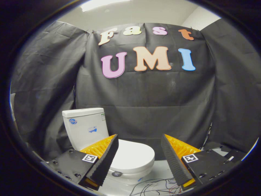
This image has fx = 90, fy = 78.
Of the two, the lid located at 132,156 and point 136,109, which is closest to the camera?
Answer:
Closer: the lid located at 132,156
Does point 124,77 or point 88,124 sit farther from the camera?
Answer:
Point 124,77 is the farther one.
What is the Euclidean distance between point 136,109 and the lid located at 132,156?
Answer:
roughly 48.6 centimetres
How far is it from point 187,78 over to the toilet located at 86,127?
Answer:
Just about 93.4 centimetres.
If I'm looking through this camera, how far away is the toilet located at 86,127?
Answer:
About 53.0 centimetres.
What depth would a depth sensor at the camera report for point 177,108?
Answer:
About 71.5 centimetres from the camera.
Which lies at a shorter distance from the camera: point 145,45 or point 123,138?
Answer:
Point 145,45, it seems.
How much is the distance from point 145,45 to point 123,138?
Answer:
That's roughly 108.0 centimetres.
